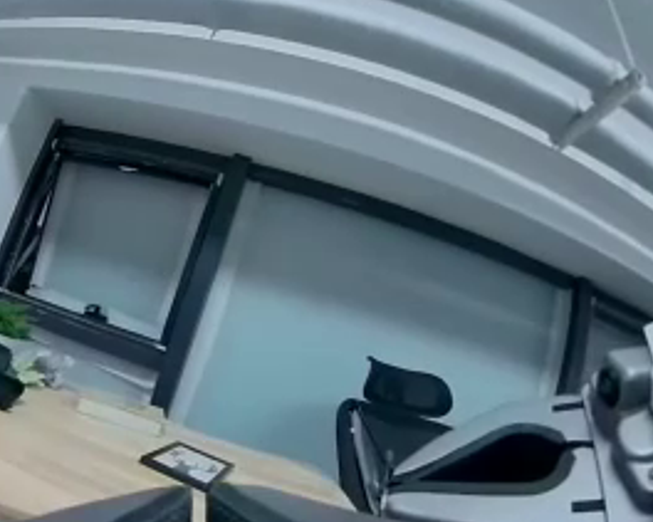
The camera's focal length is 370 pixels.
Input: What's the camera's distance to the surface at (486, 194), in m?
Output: 1.417 m
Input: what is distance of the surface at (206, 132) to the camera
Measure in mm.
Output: 1406 mm
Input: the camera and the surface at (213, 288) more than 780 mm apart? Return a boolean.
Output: True
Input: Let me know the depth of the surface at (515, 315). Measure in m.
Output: 1.743 m
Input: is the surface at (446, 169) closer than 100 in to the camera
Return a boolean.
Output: True
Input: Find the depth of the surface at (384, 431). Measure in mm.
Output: 1100 mm
